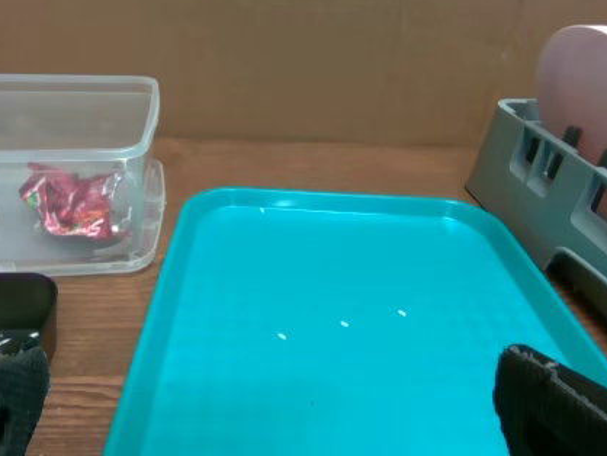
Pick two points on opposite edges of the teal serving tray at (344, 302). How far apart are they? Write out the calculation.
Real size ≈ 30.2 cm
Opposite edges: (145, 322), (577, 322)
Size in pixels = 577 - 145 = 432 px
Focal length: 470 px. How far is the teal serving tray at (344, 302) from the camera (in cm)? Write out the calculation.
Depth = focal length · real size / size in pixels = 470 · 30.2 / 432 = 32.9 cm
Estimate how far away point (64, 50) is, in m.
0.548
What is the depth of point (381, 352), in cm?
31.4
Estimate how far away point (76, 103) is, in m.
0.475
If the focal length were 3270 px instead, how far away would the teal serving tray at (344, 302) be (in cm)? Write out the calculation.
Depth = focal length · real size / size in pixels = 3270 · 30.2 / 432 = 228.6 cm
